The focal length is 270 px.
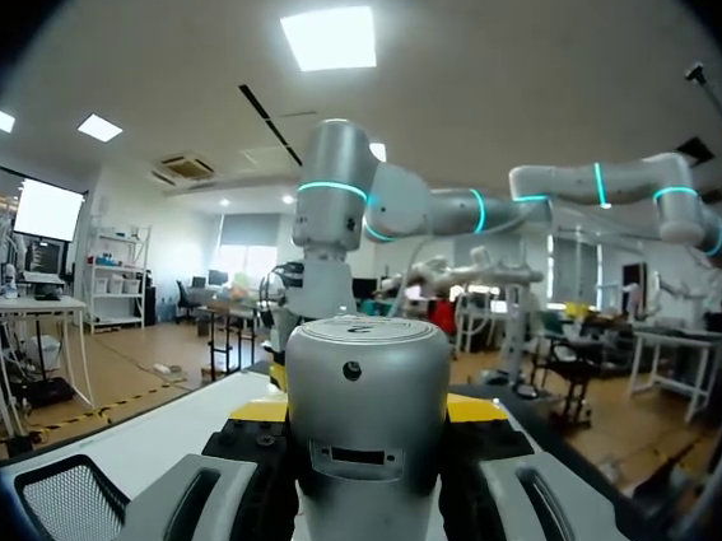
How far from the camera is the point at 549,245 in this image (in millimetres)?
4387

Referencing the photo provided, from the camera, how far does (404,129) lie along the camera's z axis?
249.9cm

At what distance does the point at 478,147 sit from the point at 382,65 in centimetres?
151.5

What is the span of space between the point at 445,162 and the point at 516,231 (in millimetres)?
2925

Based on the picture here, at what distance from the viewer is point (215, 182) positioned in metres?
4.066

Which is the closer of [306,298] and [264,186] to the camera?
[306,298]

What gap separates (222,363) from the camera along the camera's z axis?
244.8cm

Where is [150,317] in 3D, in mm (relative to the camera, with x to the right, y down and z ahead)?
(-3864, 812, 3787)

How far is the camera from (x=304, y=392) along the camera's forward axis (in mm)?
72

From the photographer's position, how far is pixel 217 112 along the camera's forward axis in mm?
2136

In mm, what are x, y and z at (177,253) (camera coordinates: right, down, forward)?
(-3801, -376, 4656)

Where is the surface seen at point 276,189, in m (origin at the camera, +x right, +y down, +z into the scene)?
(-1.378, -1.336, 4.132)

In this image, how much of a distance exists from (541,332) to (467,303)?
2774mm

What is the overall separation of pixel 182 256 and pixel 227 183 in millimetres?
2023

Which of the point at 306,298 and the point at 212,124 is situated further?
the point at 212,124

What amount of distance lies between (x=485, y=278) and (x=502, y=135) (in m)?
1.821

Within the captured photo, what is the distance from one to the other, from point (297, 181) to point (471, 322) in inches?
149.83

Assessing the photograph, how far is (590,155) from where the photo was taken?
79.08 inches

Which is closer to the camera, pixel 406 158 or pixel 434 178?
pixel 406 158

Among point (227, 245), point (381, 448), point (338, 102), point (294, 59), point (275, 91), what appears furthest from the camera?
point (227, 245)

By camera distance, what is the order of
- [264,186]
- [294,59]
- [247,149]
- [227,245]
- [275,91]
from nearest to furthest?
1. [294,59]
2. [275,91]
3. [247,149]
4. [264,186]
5. [227,245]

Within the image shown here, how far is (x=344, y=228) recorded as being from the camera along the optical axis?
34.3 centimetres

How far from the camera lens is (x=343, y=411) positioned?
0.066 metres
